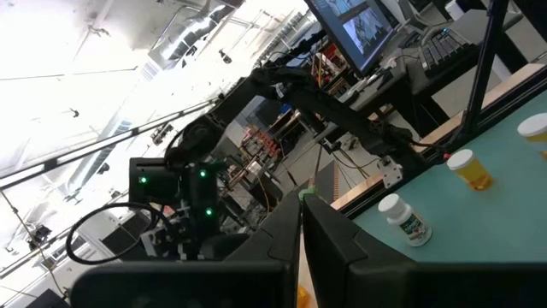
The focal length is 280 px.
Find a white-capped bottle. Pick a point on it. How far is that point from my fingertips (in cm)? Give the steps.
Where the fingertips would meet: pixel (301, 205), depth ≈ 11.0 cm
White-capped bottle: pixel (407, 222), depth ≈ 48.2 cm
Forward = object depth - fingertip depth = 48.2 - 11.0 = 37.2 cm
Right of the fingertips ≈ 22.0 cm
Down from the fingertips ≈ 9.5 cm
Straight-line distance = √(forward² + right² + down²) = √(37.2² + 22.0² + 9.5²) = 44.3 cm
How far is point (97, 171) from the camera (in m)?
4.165
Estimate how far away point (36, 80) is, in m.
2.573
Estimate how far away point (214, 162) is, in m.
0.458
